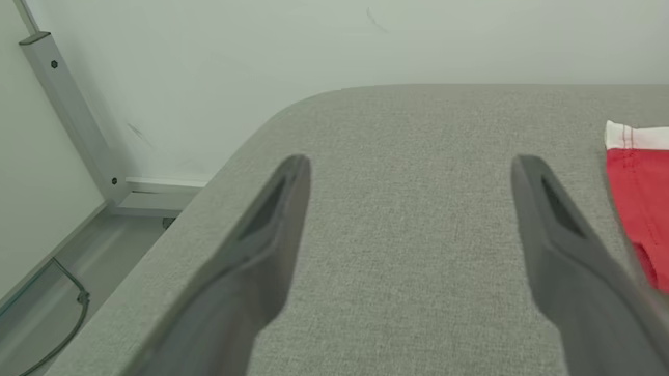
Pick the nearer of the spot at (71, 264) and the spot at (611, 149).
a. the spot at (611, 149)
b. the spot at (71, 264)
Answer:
a. the spot at (611, 149)
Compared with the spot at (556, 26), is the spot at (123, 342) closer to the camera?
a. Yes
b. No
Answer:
a. Yes
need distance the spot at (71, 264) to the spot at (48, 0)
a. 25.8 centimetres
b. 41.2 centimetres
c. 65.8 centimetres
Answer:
b. 41.2 centimetres
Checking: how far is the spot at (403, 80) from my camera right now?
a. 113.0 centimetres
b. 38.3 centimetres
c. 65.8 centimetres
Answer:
c. 65.8 centimetres
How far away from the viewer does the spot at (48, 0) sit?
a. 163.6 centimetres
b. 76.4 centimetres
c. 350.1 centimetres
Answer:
b. 76.4 centimetres
